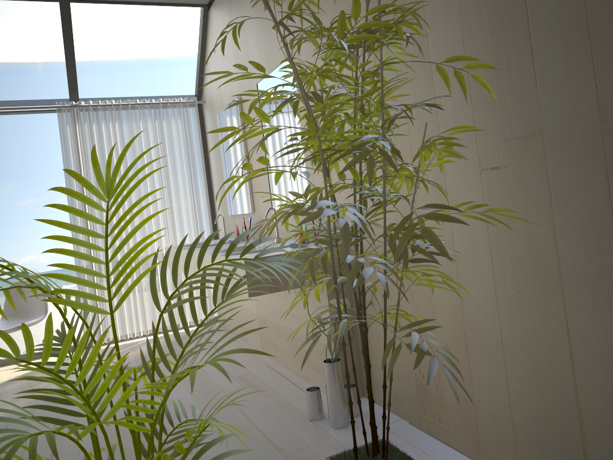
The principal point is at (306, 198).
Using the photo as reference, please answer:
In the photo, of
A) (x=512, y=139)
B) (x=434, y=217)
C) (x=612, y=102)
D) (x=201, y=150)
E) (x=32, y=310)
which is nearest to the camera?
(x=434, y=217)

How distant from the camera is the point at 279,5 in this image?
61.3 inches

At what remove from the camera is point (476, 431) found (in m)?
1.89

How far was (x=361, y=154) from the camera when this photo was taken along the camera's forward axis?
3.75 feet

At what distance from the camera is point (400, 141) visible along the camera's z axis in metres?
2.12

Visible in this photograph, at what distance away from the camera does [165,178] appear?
15.8 feet

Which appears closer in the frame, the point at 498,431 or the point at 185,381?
the point at 498,431

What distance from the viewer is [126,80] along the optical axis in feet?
47.5

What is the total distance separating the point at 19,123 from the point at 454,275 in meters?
14.3

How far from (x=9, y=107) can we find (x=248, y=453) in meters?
3.50

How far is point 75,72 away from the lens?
4.42m

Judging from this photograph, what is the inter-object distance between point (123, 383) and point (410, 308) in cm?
135

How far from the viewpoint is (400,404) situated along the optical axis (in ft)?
7.70

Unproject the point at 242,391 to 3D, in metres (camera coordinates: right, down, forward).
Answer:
(-0.36, 1.08, 2.96)

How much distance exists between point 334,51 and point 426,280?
58 cm

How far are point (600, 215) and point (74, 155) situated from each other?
13.8 feet

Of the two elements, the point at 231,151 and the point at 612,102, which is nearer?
the point at 612,102

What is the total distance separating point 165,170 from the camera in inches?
189

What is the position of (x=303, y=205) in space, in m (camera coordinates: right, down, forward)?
(-0.01, 0.02, 1.33)

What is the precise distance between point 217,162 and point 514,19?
352cm

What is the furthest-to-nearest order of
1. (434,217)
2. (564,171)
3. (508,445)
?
(508,445)
(564,171)
(434,217)

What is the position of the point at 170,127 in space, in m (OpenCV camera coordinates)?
(-1.23, -0.64, 4.80)

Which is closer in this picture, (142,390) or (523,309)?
(523,309)
